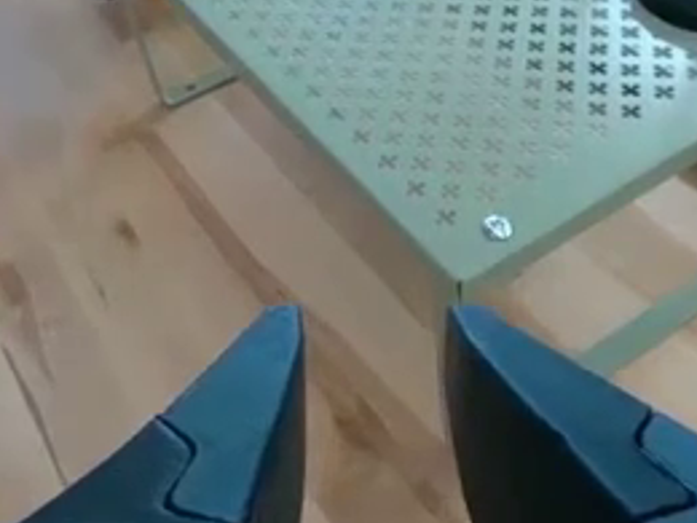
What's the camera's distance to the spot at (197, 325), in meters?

0.431

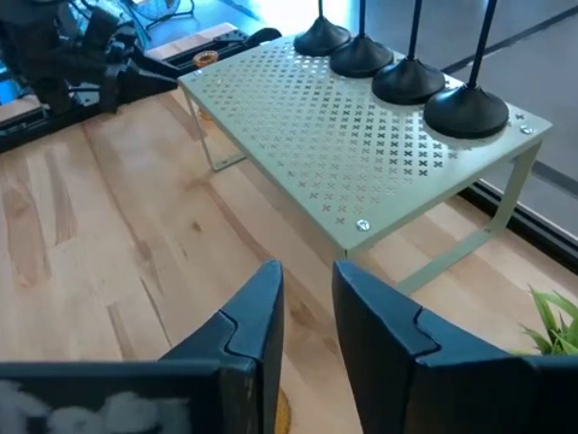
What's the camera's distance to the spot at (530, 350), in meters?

0.340

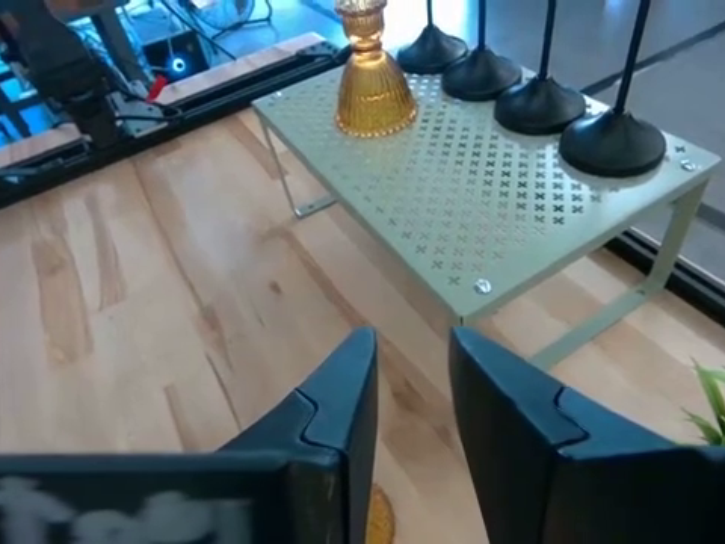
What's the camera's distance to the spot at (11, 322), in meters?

0.504

